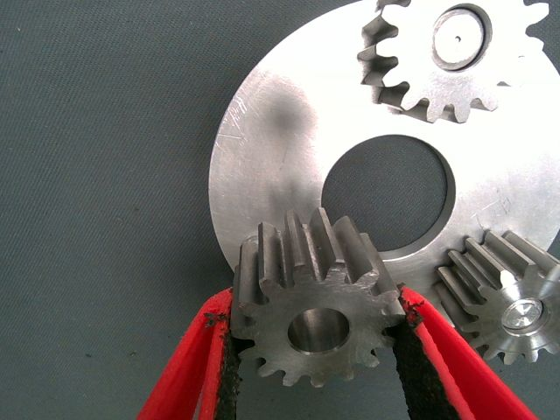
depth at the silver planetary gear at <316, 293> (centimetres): 7.7
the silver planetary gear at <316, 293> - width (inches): 1.6
